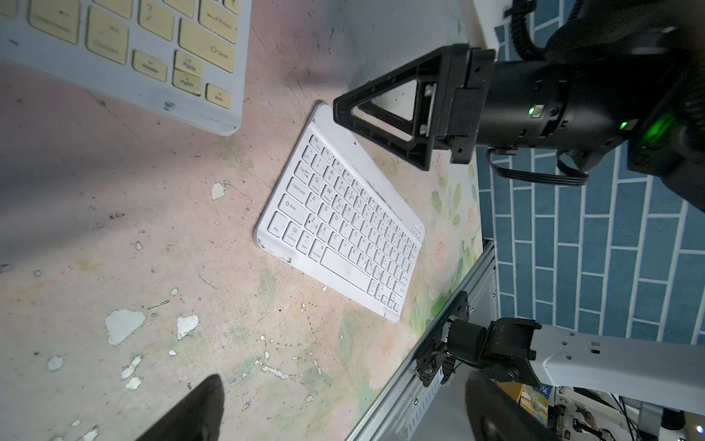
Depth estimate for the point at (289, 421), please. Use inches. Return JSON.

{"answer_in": 9.5}

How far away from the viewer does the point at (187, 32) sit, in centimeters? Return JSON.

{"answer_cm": 13.1}

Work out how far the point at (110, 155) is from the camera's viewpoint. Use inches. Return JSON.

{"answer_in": 5.6}

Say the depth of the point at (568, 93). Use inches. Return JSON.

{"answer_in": 6.1}

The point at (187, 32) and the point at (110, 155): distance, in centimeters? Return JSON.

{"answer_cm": 7.9}

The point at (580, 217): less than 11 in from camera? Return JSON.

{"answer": false}

